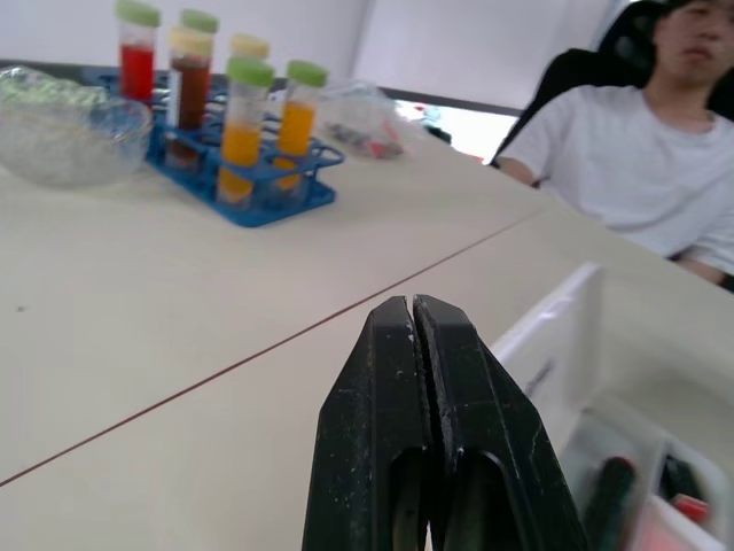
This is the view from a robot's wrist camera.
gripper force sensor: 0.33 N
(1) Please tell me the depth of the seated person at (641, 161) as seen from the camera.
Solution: approx. 84.6cm
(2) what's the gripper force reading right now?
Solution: the gripper force sensor reads 0.33 N.
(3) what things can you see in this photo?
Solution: there's a rack of capped tubes, a clear bowl, a plastic bag, a white container with some items in it, a person in a chair and a black gripper, all around a pale table.
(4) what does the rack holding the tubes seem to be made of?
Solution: it looks like it's made of plastic.
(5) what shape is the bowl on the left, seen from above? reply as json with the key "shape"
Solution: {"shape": "round"}
